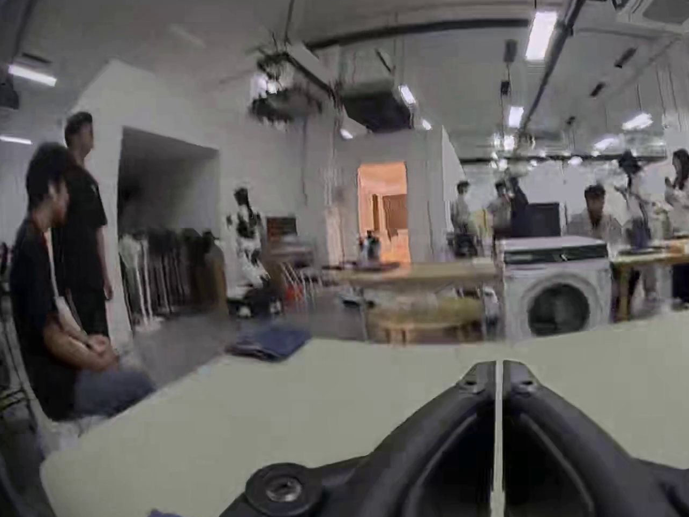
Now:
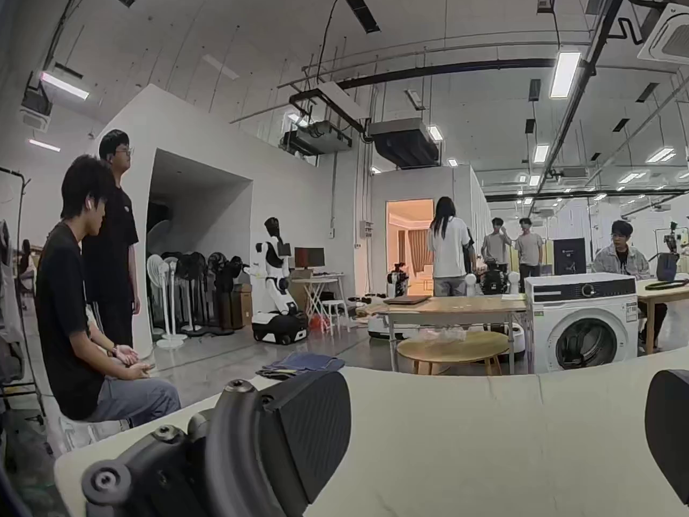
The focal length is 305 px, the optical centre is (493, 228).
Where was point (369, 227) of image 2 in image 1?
[341, 193]
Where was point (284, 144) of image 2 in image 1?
[252, 111]
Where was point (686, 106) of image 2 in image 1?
[664, 74]
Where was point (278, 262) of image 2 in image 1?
[250, 234]
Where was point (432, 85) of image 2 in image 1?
[404, 45]
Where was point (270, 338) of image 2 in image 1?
[245, 312]
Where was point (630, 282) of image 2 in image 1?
[603, 247]
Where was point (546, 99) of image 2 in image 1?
[522, 60]
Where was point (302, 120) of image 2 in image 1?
[271, 86]
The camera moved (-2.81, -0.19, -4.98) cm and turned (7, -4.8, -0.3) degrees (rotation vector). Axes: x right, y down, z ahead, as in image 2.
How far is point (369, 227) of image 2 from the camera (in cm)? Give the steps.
In image 1: (341, 193)
Lens distortion: too large to triangulate
Depth by eye ≈ 645.1 cm
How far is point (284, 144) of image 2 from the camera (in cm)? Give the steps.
In image 1: (252, 111)
Lens distortion: too large to triangulate
Depth by eye ≈ 505.9 cm
